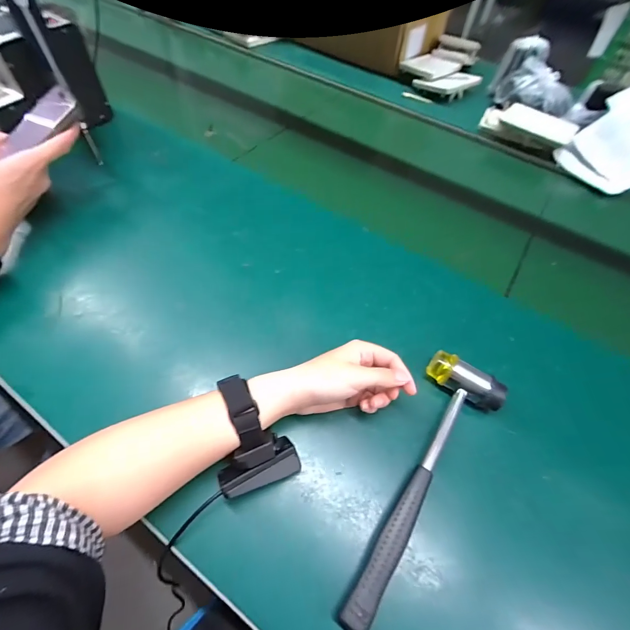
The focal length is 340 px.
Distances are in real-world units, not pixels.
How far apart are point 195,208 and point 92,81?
12.47 inches

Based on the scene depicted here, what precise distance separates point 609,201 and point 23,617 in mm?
925

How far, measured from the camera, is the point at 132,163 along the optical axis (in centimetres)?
57.0

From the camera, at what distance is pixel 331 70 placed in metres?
0.89

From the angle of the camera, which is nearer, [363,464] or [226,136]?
[363,464]

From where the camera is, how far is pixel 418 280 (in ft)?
1.53

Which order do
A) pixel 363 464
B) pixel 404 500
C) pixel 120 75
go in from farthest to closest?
pixel 120 75 → pixel 363 464 → pixel 404 500

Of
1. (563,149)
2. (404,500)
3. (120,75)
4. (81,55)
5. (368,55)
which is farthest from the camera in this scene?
(120,75)

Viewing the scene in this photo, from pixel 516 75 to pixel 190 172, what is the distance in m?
0.74

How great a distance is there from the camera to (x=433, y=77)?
79.0cm

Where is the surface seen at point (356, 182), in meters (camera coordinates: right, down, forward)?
(0.083, -0.264, 0.672)

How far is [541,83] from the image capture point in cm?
72.2

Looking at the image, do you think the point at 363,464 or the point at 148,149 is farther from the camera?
the point at 148,149

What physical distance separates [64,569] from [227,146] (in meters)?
0.64

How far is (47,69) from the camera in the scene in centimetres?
48.9

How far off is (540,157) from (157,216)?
74.2 centimetres

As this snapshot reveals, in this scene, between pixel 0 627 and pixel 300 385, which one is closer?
pixel 0 627

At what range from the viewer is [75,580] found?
19.2 centimetres

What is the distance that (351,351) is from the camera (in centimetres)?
33.2

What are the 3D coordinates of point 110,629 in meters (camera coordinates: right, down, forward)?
(-0.349, 0.538, 0.577)

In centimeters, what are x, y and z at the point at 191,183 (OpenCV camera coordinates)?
(-19.6, -20.8, 53.4)

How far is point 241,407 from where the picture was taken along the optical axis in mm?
294

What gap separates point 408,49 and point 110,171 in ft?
2.45
